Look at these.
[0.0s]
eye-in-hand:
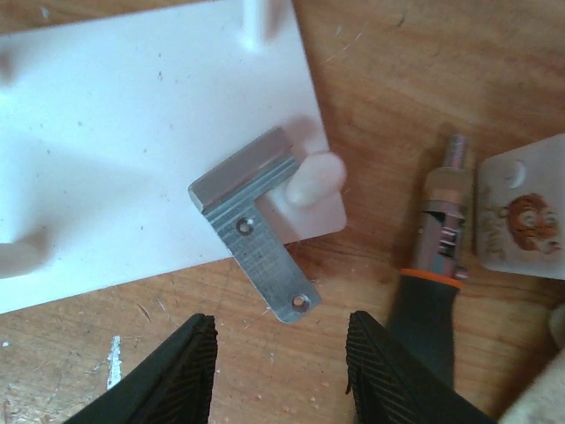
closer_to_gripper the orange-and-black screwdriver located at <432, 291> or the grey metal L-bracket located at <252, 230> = the grey metal L-bracket
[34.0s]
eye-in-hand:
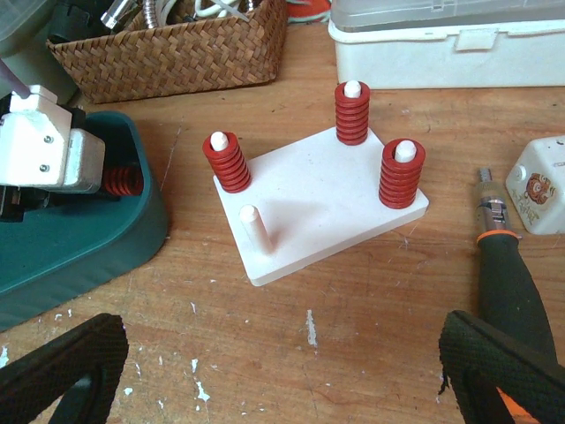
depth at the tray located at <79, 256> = 241 mm
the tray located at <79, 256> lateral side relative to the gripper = left
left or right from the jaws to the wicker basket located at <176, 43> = left
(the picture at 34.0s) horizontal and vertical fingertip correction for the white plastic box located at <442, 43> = right by 148 mm, up by 68 mm
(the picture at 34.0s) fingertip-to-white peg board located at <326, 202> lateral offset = right by 36 mm
